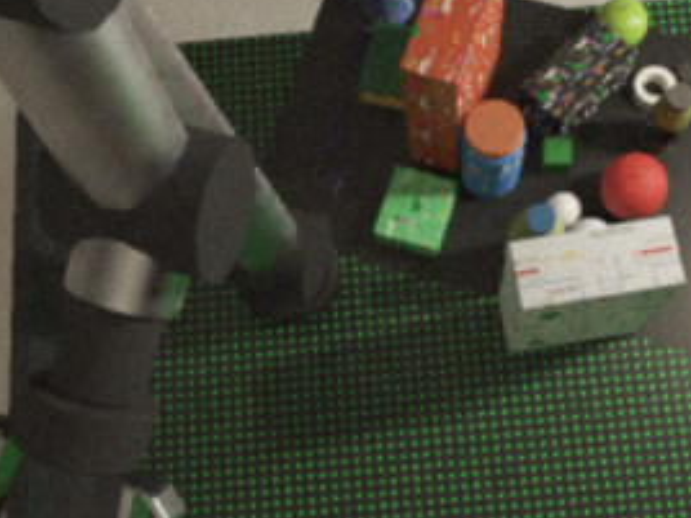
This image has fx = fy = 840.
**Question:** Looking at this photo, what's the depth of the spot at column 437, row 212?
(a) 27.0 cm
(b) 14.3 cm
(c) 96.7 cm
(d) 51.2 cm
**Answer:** (c) 96.7 cm

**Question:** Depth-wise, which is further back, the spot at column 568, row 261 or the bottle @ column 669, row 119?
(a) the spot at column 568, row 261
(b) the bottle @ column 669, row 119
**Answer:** (b) the bottle @ column 669, row 119

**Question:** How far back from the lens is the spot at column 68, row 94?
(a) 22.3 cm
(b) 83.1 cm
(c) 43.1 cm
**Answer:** (c) 43.1 cm

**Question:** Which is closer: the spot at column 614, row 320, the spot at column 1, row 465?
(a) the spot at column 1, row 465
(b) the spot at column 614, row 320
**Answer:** (a) the spot at column 1, row 465

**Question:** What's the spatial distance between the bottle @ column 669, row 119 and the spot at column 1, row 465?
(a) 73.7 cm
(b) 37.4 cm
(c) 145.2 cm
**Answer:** (a) 73.7 cm

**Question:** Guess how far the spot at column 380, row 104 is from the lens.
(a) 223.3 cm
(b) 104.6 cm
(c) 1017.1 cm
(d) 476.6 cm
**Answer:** (b) 104.6 cm

